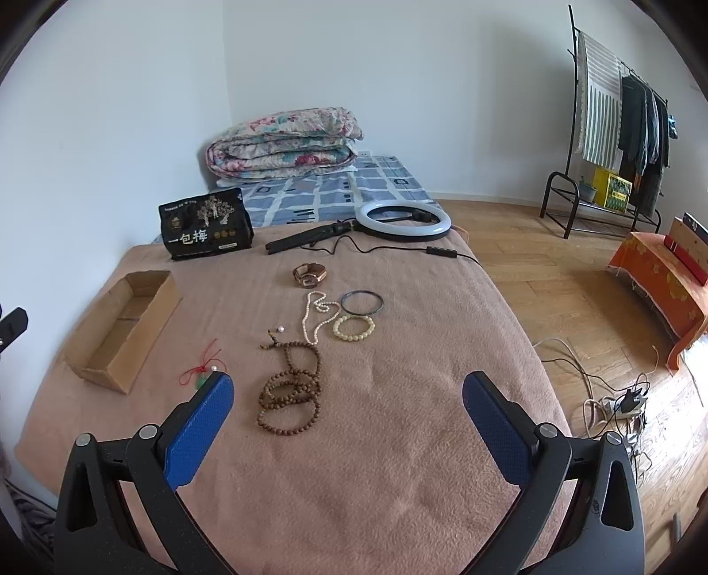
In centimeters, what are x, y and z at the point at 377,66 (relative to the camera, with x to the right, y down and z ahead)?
(17.4, -134.6, 117.9)

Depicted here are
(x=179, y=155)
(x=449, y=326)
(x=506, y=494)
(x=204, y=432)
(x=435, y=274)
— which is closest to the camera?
(x=204, y=432)

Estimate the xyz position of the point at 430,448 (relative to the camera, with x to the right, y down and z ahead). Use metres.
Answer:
(0.091, 0.170, 0.257)

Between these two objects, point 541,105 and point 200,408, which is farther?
point 541,105

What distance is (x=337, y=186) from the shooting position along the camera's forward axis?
39.98 inches

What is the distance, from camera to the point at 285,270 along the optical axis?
54.4 cm

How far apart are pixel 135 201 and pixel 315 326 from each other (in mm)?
805

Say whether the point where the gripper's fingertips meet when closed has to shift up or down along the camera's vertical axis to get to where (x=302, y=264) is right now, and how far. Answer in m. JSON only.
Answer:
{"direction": "up", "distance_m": 0.099}

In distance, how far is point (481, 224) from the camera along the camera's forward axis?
1422 millimetres

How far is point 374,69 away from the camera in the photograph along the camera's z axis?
3.917ft

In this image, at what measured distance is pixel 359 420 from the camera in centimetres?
29.2

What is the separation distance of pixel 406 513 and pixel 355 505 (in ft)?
0.173

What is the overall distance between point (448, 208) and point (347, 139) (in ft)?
2.799

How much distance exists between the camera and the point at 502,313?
0.415m

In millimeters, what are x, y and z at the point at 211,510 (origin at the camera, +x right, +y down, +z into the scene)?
(-148, 234, 197)

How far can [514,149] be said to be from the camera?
1458 mm

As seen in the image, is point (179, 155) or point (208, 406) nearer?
point (208, 406)

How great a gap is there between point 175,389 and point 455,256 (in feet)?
1.899

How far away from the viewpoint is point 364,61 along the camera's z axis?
1162mm

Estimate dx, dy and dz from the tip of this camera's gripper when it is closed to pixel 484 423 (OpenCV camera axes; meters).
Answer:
(0.049, 0.011, -0.047)

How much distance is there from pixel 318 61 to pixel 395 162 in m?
0.798

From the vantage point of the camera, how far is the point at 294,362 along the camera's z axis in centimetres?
36.1

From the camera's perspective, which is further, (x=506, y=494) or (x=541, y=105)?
(x=541, y=105)

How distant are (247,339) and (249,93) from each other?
1.612 meters

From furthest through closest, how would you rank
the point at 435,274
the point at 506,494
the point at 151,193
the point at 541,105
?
1. the point at 541,105
2. the point at 151,193
3. the point at 435,274
4. the point at 506,494

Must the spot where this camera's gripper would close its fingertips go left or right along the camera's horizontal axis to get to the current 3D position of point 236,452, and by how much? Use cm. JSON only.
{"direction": "left", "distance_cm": 13.0}

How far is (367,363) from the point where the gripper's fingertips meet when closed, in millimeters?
236
